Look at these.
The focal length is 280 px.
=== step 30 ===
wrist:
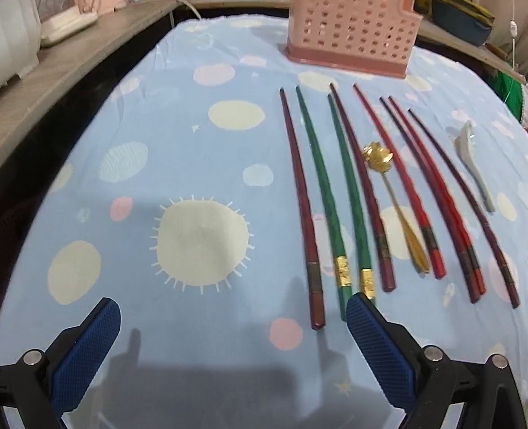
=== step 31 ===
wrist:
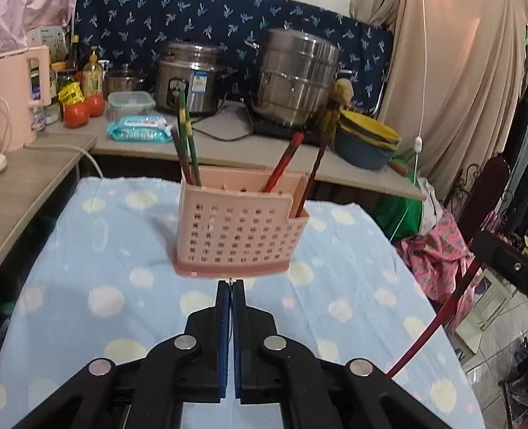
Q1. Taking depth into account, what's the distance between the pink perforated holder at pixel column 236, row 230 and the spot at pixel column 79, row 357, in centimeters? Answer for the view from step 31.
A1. 25.6cm

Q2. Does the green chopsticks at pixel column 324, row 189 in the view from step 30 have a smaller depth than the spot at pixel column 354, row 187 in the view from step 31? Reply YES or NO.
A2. YES

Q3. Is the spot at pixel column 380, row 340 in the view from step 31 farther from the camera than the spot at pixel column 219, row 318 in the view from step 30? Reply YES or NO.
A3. YES

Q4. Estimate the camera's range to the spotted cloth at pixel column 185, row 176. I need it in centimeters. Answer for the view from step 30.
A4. 20.3cm

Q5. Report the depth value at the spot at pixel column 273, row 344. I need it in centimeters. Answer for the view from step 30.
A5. 14.0cm

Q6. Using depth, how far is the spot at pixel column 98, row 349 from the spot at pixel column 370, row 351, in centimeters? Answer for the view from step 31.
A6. 36.1cm

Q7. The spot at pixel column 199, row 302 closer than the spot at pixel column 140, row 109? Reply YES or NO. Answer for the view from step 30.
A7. YES

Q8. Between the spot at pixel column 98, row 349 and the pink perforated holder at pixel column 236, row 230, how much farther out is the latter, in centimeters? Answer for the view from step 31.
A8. 11.4cm

